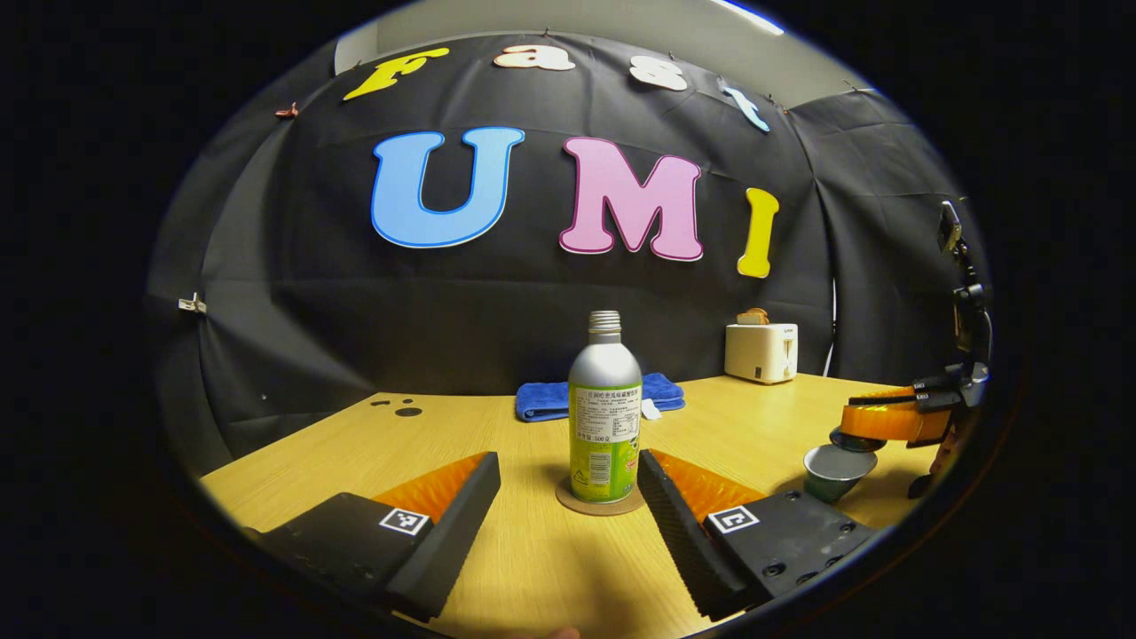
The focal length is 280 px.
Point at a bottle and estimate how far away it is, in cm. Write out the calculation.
Pixel: (605, 375)
Edges: (569, 406), (641, 406)
Size in the image = 641 - 569 = 72 px
Real size ≈ 5.8 cm
Distance from the camera = focal length · real size / size in the image = 280 · 5.8 / 72 = 22.6 cm
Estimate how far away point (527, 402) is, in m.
0.492
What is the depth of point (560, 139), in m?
0.495
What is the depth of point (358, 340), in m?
0.489
